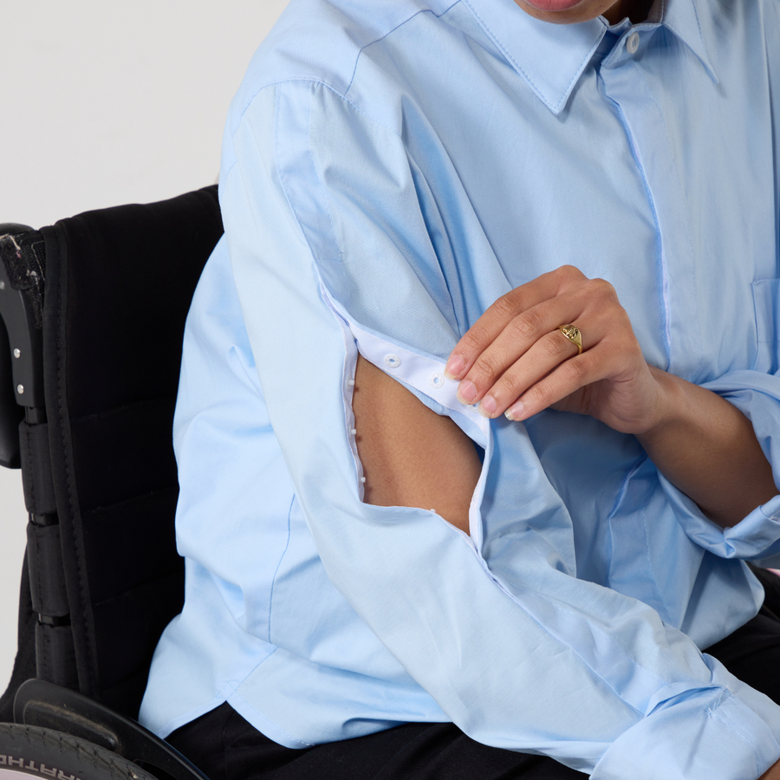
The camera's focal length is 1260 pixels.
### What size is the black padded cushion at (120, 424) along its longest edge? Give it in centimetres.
41.5 centimeters

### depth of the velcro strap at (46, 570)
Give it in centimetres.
101.8 centimeters

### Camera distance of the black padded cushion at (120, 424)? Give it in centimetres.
105.3 centimeters

